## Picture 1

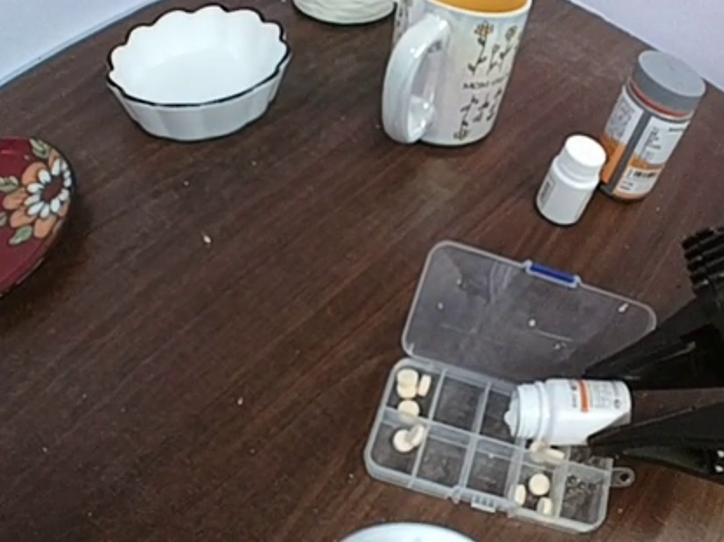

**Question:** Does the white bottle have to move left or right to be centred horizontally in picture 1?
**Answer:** Left.

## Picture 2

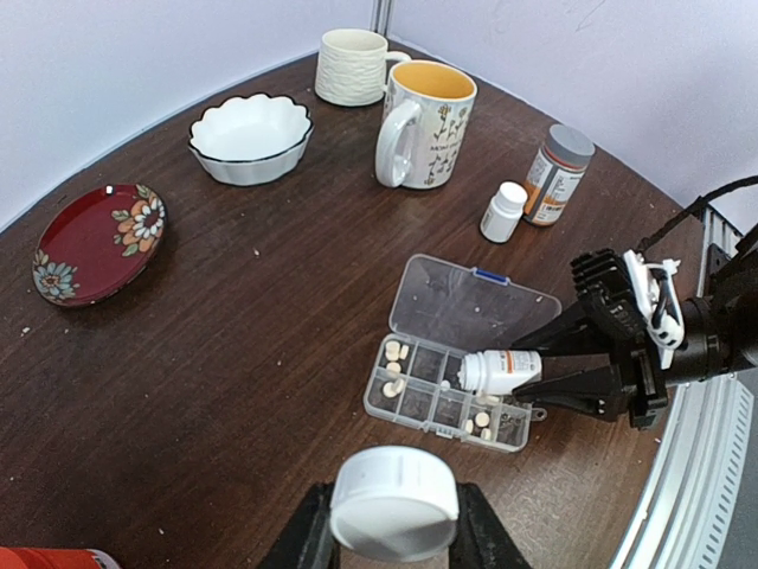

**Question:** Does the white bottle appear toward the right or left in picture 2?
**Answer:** Right.

